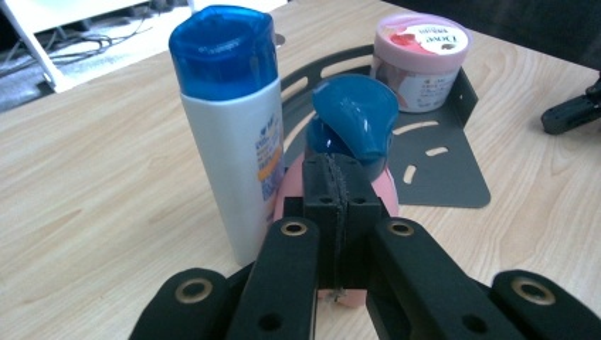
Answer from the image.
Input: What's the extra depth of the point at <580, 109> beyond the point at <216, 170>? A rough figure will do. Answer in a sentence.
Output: Along the depth axis, the point at <580, 109> lies beyond the point at <216, 170> by 15 cm.
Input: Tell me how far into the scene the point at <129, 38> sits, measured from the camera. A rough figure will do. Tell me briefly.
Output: The depth at the point at <129, 38> is 175 cm.
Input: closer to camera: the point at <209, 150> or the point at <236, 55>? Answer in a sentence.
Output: Of the two, the point at <209, 150> and the point at <236, 55>, the one nearest the camera is the point at <236, 55>.
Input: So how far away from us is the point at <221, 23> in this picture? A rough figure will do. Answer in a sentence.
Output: The point at <221, 23> appears at a camera distance of 12 cm.
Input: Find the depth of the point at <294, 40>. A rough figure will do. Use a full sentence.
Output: The distance from the camera to the point at <294, 40> comes out to 46 cm.
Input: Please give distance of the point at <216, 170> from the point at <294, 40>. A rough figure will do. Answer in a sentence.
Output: Measured point to point, the point at <216, 170> and the point at <294, 40> are 37 cm apart.
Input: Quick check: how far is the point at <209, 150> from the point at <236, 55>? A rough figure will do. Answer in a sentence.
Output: The distance of the point at <209, 150> from the point at <236, 55> is about 4 cm.
